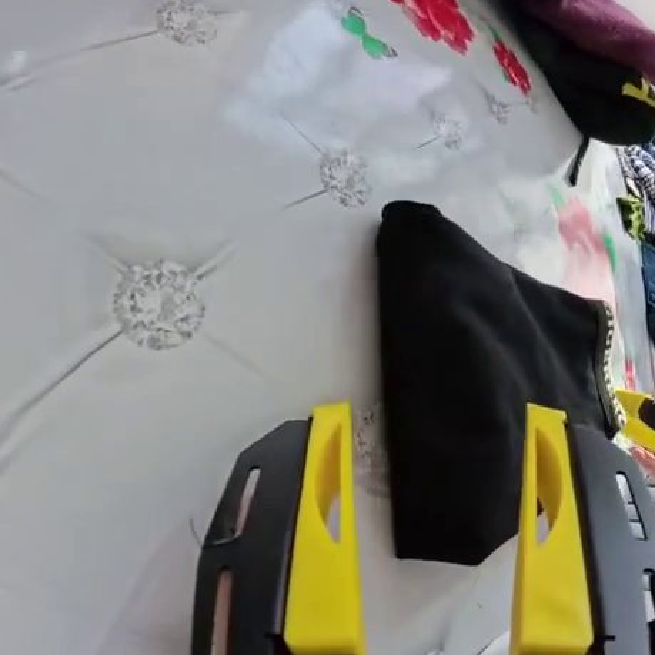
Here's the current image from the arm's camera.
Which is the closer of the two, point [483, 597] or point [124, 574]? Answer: Point [124, 574]
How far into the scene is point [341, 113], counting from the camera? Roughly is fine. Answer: Approx. 293 millimetres
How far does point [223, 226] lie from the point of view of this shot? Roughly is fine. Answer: Approx. 223 millimetres
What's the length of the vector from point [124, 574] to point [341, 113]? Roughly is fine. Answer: Approx. 317 millimetres
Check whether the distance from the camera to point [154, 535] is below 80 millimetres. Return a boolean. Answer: False
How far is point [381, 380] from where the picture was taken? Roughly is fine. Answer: Approx. 258 millimetres
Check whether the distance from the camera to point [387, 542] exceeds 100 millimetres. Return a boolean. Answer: True
